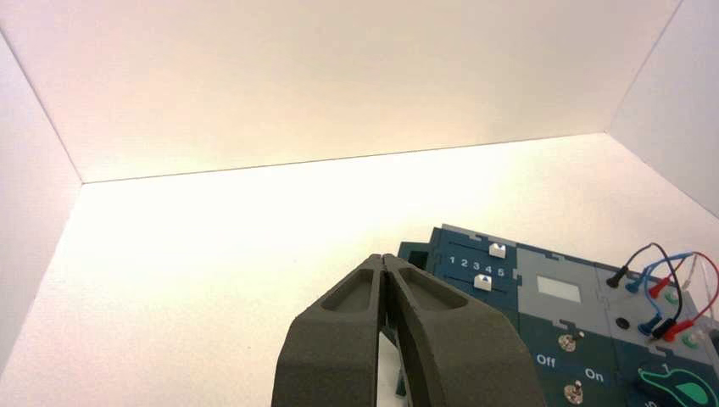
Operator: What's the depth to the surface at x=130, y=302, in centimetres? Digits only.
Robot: 47.8
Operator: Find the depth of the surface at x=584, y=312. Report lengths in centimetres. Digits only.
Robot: 41.6
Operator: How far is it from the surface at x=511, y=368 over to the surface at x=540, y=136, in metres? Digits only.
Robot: 0.879
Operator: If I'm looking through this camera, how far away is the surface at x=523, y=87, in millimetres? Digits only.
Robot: 731
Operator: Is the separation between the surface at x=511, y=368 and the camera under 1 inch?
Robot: No
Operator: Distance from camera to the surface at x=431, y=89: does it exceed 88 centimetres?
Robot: No
